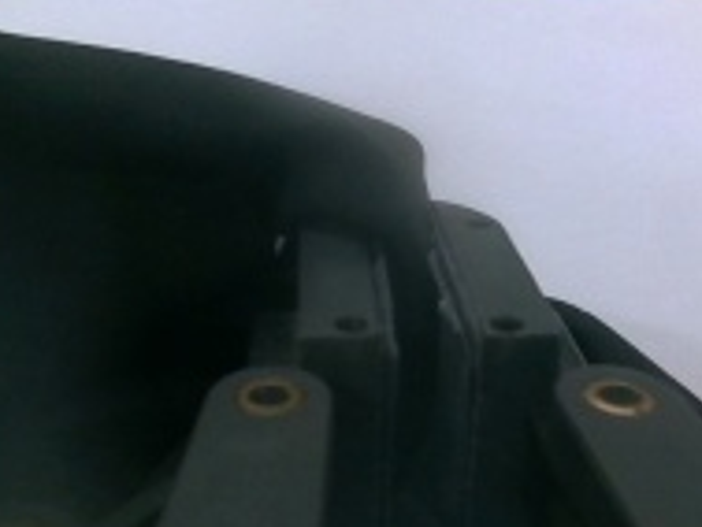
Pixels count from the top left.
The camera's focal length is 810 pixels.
ok so the surface at (343, 354) and the surface at (529, 231), which one is further away from the camera in this shot surface at (529, 231)
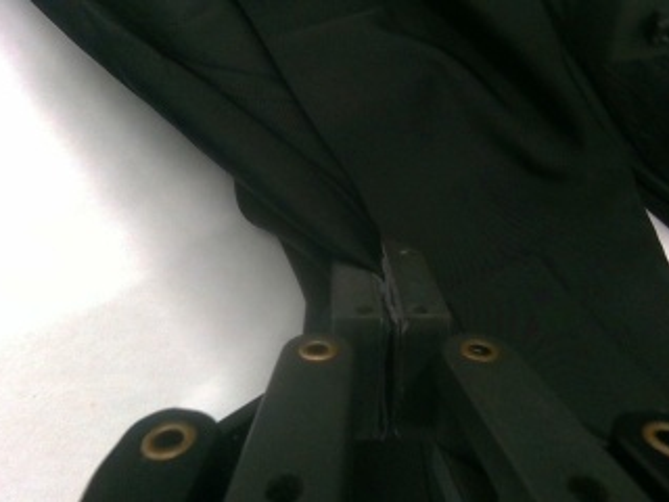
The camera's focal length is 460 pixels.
ok so the surface at (266, 260) and the surface at (511, 120), which one is further away from the camera in this shot surface at (511, 120)
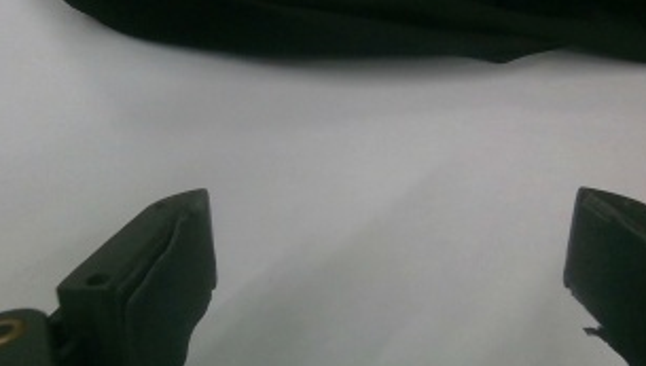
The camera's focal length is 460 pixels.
ok so the surface at (331, 233) and the surface at (189, 299), which one is further away from the camera in this shot surface at (331, 233)
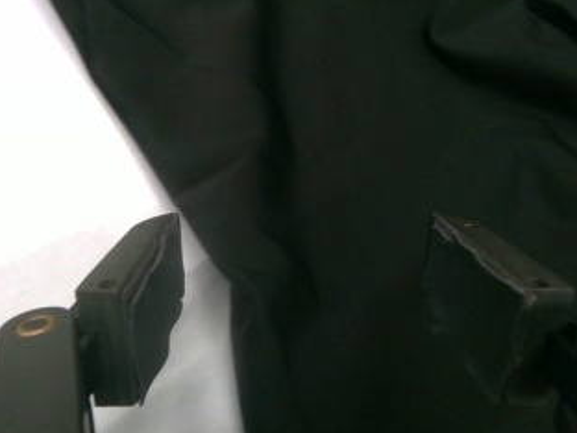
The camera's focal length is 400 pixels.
ok so the surface at (455, 12) and the surface at (383, 296), which one is further away from the camera in this shot surface at (455, 12)
